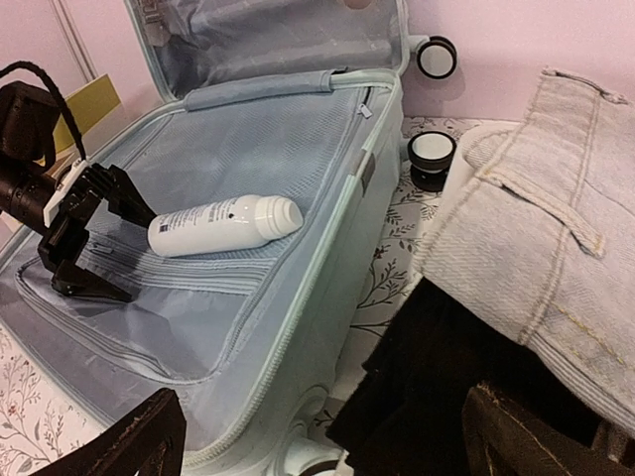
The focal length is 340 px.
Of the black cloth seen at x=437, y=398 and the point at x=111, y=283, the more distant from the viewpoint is the point at x=111, y=283.
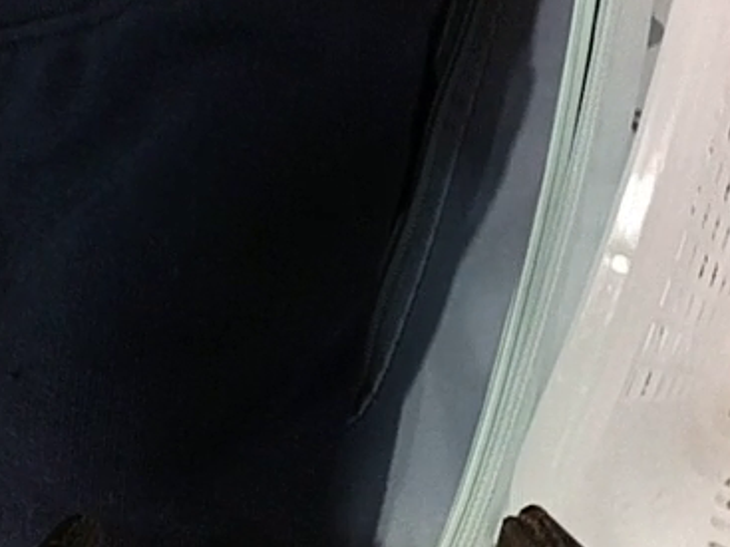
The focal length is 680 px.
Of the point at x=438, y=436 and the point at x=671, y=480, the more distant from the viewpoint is the point at x=671, y=480.
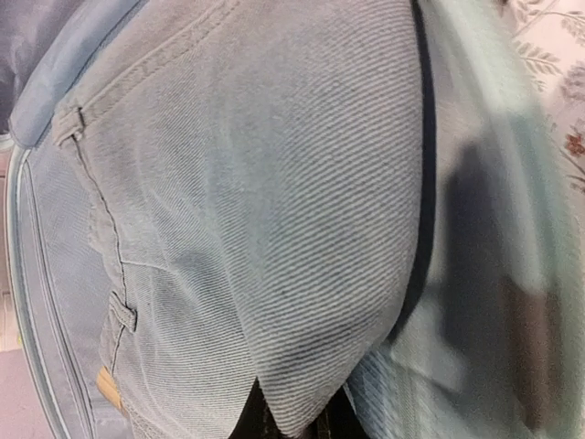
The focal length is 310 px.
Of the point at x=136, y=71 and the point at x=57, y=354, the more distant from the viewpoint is the point at x=57, y=354.
